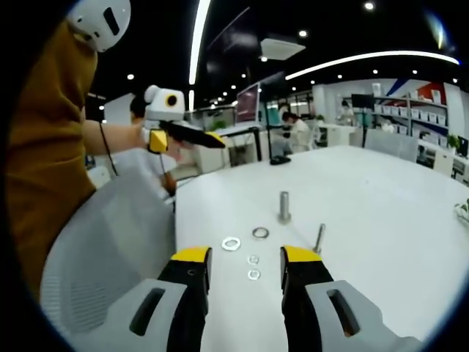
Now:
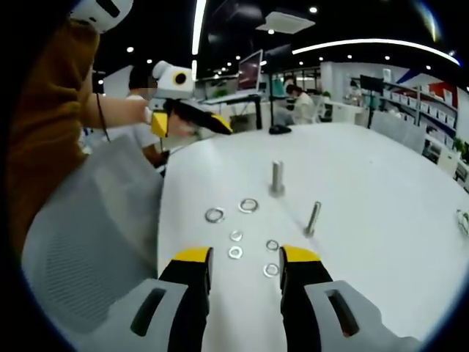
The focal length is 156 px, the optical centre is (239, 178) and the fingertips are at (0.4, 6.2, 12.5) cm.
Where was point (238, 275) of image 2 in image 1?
[256, 294]
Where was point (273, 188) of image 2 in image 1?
[281, 216]
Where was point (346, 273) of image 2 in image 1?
[353, 281]
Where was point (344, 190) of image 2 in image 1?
[345, 211]
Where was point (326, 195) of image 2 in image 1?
[329, 217]
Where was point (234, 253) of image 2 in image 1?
[253, 275]
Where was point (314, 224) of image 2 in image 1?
[320, 243]
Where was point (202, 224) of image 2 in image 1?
[220, 252]
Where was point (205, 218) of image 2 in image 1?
[222, 247]
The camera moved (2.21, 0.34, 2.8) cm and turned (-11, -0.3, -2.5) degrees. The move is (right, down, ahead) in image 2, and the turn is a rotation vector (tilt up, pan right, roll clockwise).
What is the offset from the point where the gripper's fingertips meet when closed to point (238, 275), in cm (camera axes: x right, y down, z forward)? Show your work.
Match in image 1: (256, 294)
Lens distortion: too large to triangulate
Depth by eye ≈ 16.2 cm
Right of the camera ≈ -0.2 cm
Down from the camera ≈ 11.6 cm
From the fingertips = (right, down, depth) − fingertips = (-0.2, 11.6, 16.2) − (0.4, 6.2, 12.5) = (-0.6, 5.4, 3.7) cm
Is that point where the fingertips would close? no
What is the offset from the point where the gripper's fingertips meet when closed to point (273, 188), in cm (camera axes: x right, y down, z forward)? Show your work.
Match in image 1: (281, 216)
Lens distortion: small
Corrected for the turn = (281, 216) rotated by (11, 0.3, 2.5) degrees = (280, 187)
Disparity in x = 280 − 273 = 7 px, too small to triangulate
Depth by eye ≈ 28.4 cm
Right of the camera = (x − centre x) × depth / focal length = (273 − 239) × 28.4 / 156 = 6.2 cm
Down from the camera = (y − centre y) × depth / focal length = (188 − 178) × 28.4 / 156 = 1.8 cm
From the fingertips = (right, down, depth) − fingertips = (6.2, 1.8, 28.4) − (0.4, 6.2, 12.5) = (5.8, -4.4, 15.9) cm
Is that point where the fingertips would close? no
